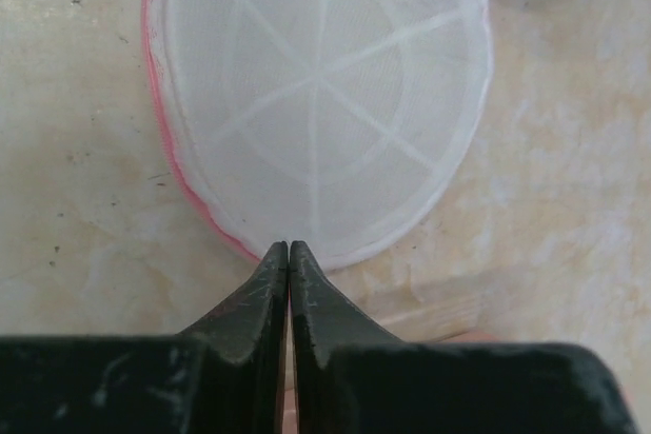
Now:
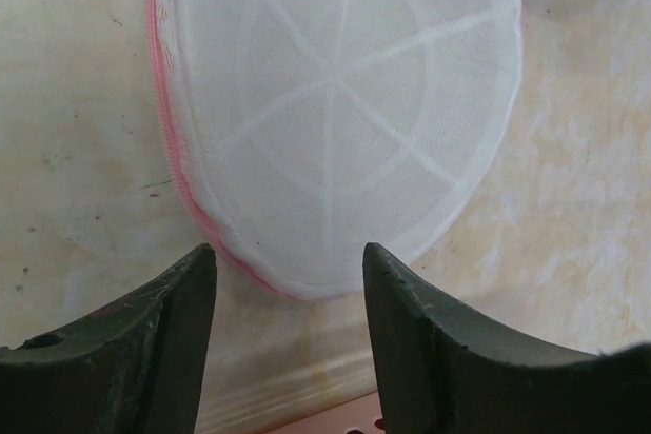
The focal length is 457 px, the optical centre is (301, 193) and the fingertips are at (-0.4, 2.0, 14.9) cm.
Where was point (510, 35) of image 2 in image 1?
[478, 30]
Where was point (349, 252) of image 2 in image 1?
[335, 231]
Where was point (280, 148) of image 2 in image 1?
[268, 140]
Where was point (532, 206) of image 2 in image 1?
[523, 189]
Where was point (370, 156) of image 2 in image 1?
[353, 145]
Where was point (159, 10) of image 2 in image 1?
[150, 29]
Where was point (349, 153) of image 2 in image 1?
[333, 143]
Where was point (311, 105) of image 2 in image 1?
[295, 102]
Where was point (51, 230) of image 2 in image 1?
[76, 215]
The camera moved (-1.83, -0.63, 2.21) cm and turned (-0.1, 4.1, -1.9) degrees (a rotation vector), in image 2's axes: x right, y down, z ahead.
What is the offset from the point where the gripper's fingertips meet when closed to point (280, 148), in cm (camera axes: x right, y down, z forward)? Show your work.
Match in image 1: (268, 140)
Lens distortion: small
Without the rotation = (268, 140) rotated by (0.1, -4.1, 1.9) degrees = (237, 137)
Parallax in x = 237 - 280 = -43 px
Pixels from centre = 237 - 301 = -64 px
Depth = (focal length · move right - pixels from centre · move ahead) / parallax = (457 · (-1.83) - (-64) · 2.21) / (-43) = (-836.31 - (-141.44)) / (-43) = -694.87 / (-43) = 16.2 cm
Right of the camera = (x - centre x) · depth / focal length = (280 - 301) · 16.2 / 457 = -0.7 cm
Down from the camera = (y - centre y) · depth / focal length = (148 - 193) · 16.2 / 457 = -1.6 cm
From the fingertips = (right, down, depth) - fingertips = (-0.7, -1.6, 16.2) - (-0.4, 2.0, 14.9) = (-0.3, -3.6, 1.3) cm
Between the fingers? no
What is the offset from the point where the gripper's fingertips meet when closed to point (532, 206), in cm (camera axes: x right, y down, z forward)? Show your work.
Match in image 1: (523, 189)
Lens distortion: small
Without the rotation = (523, 189) rotated by (0.1, -4.1, 1.9) degrees = (484, 195)
Parallax in x = 484 - 532 = -48 px
Pixels from centre = 484 - 301 = 183 px
Depth = (focal length · move right - pixels from centre · move ahead) / parallax = (457 · (-1.83) - 183 · 2.21) / (-48) = (-836.31 - 404.43) / (-48) = -1240.74 / (-48) = 25.8 cm
Right of the camera = (x - centre x) · depth / focal length = (532 - 301) · 25.8 / 457 = 13.0 cm
Down from the camera = (y - centre y) · depth / focal length = (206 - 193) · 25.8 / 457 = 0.7 cm
From the fingertips = (right, down, depth) - fingertips = (13.0, 0.7, 25.8) - (-0.4, 2.0, 14.9) = (13.4, -1.3, 10.9) cm
Between the fingers? no
